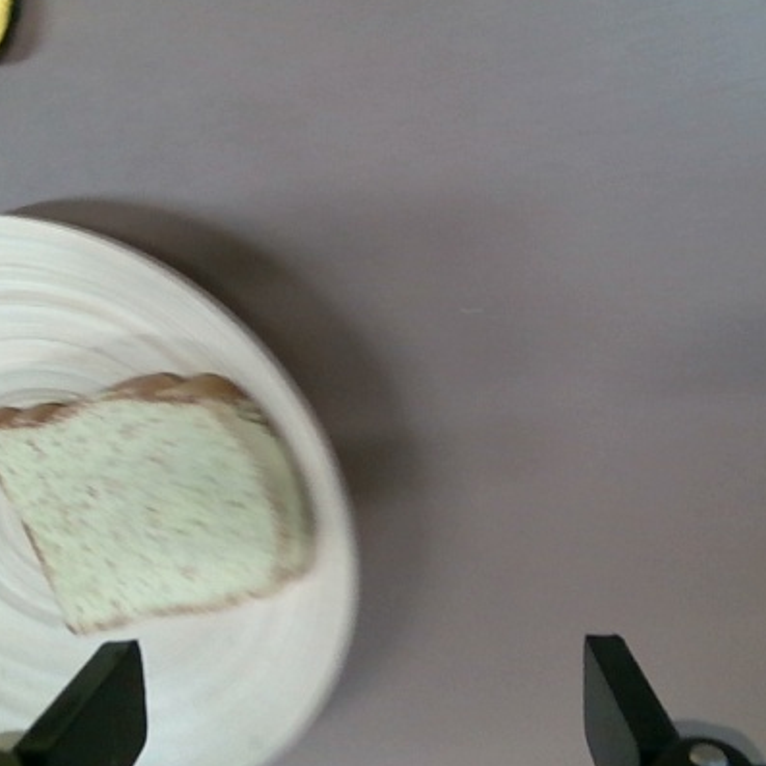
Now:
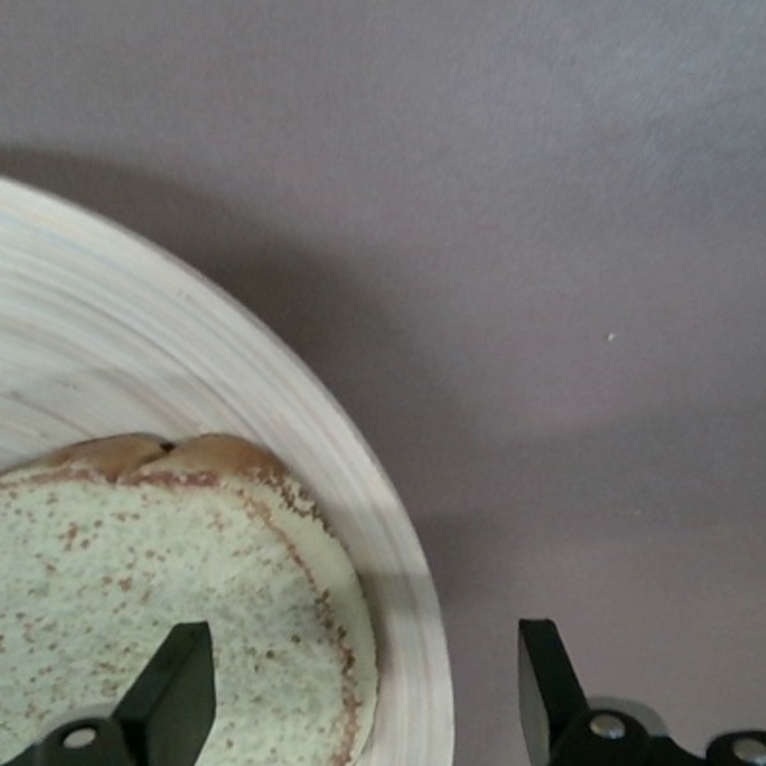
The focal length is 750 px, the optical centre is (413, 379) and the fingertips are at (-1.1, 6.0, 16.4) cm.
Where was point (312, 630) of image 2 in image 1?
[257, 490]
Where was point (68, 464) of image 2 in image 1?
[123, 389]
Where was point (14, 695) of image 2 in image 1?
[103, 525]
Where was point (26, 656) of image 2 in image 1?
[108, 502]
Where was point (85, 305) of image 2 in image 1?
[127, 298]
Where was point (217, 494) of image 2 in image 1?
[199, 408]
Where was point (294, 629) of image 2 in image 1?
[247, 489]
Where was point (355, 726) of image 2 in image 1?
[287, 549]
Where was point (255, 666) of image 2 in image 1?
[229, 511]
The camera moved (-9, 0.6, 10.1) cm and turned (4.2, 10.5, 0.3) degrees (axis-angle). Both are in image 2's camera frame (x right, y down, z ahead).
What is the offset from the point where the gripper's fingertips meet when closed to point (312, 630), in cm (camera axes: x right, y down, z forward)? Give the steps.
Same point in image 1: (257, 490)
Lens distortion: small
With the camera's turn undone = (257, 490) rotated by (-4.2, -10.5, -0.3) degrees = (103, 557)
Parallax in x = 103 - 312 = -209 px
Pixels from centre = 103 - 413 = -310 px
Depth = (focal length * move right - pixels from centre * move ahead) / parallax = (750 * (-9) - (-310) * 10.1) / (-209) = (-6750 - (-3131)) / (-209) = -3619 / (-209) = 17.3 cm
Right of the camera = (x - centre x) * depth / focal length = (312 - 413) * 17.3 / 750 = -2.3 cm
Down from the camera = (y - centre y) * depth / focal length = (630 - 379) * 17.3 / 750 = 5.8 cm
Offset = (right, down, depth) - fingertips = (-2.3, 5.8, 17.3) - (-1.1, 6.0, 16.4) = (-1.2, -0.2, 0.9) cm
Would closing now pinch that exact spot? maybe
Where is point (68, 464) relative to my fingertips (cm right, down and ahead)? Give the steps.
Same point in image 1: (123, 389)
Lens distortion: small
With the camera's turn undone = (123, 389) rotated by (-4.2, -10.5, -0.3) degrees = (-51, 450)
Parallax in x = -51 - 68 = -119 px
Pixels from centre = -51 - 413 = -464 px
Depth = (focal length * move right - pixels from centre * move ahead) / parallax = (750 * (-9) - (-464) * 10.1) / (-119) = (-6750 - (-4686.4)) / (-119) = -2063.6 / (-119) = 17.3 cm
Right of the camera = (x - centre x) * depth / focal length = (68 - 413) * 17.3 / 750 = -8.0 cm
Down from the camera = (y - centre y) * depth / focal length = (464 - 379) * 17.3 / 750 = 2.0 cm
Offset = (right, down, depth) - fingertips = (-8.0, 2.0, 17.3) - (-1.1, 6.0, 16.4) = (-6.9, -4.0, 0.9) cm
Would closing now pinch that exact spot? no
